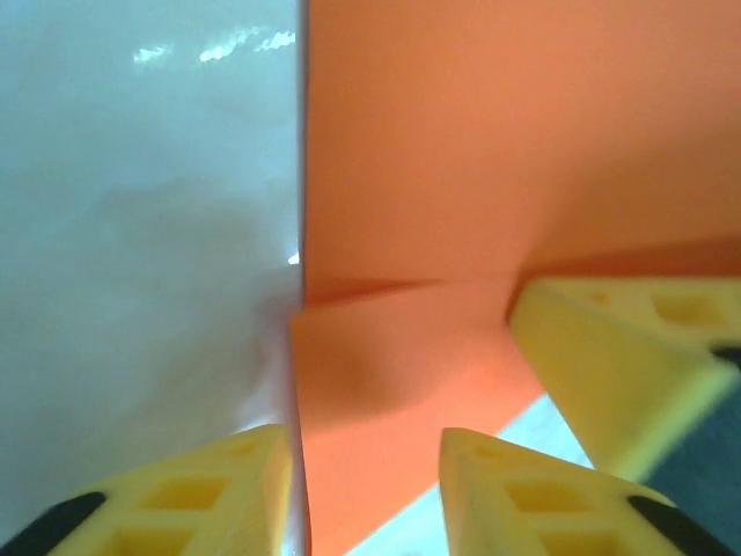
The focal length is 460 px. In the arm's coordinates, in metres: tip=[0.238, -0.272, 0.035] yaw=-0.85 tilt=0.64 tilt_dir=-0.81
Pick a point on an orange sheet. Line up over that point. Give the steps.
Orange sheet: at (395, 367)
Where the gripper would land: (323, 404)
Error right in the picture ≈ 0.020 m
Error up in the picture ≈ 0.004 m
Picture right, in the arm's axes = (cos(yaw), sin(yaw)) = (cos(-0.85), sin(-0.85)) = (0.660, -0.751)
Picture up, in the arm's axes = (-sin(yaw), cos(yaw)) = (0.751, 0.660)
Move = error right × picture right + error up × picture up = 0.020 × (0.660, -0.751) + 0.004 × (0.751, 0.660) = (0.016, -0.012) m
New position = tip + move = (0.238, -0.272) + (0.016, -0.012) = (0.254, -0.284) m
Length of the move = √(0.016² + (-0.012)²) = 0.02000 m
Lined up before moving (within 0.02 m)? 0.02000 ≥ 0.02, so no
